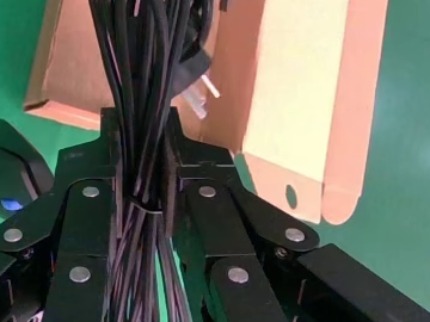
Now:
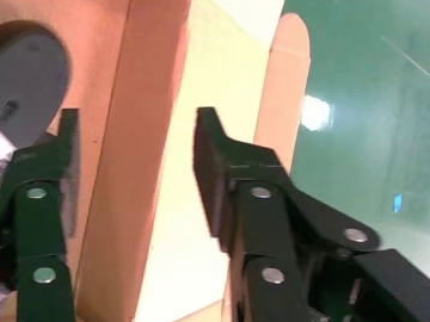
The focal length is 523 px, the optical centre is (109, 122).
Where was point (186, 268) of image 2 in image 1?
[285, 132]
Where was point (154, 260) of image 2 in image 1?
[258, 117]
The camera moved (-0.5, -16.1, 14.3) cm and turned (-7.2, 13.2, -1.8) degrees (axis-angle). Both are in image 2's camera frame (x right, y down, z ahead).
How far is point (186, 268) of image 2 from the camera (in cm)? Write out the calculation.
In image 1: (285, 132)
Lens distortion: small
With the camera's turn undone = (285, 132) rotated by (7.2, -13.2, 1.8) degrees = (159, 70)
Disparity in y = 70 - 268 = -198 px
Pixels from centre = 70 - 122 = -52 px
Depth = (focal length * move down - pixels from centre * move ahead) / disparity = (523 * (-16.1) - (-52) * 14.3) / (-198) = (-8420.3 - (-743.6)) / (-198) = -7676.7 / (-198) = 38.8 cm
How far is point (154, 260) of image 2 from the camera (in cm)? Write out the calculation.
In image 1: (258, 117)
Lens distortion: small
With the camera's turn undone = (258, 117) rotated by (7.2, -13.2, 1.8) degrees = (135, 55)
Disparity in y = 55 - 260 = -205 px
Pixels from centre = 55 - 122 = -67 px
Depth = (focal length * move down - pixels from centre * move ahead) / disparity = (523 * (-16.1) - (-67) * 14.3) / (-205) = (-8420.3 - (-958.1)) / (-205) = -7462.2 / (-205) = 36.4 cm
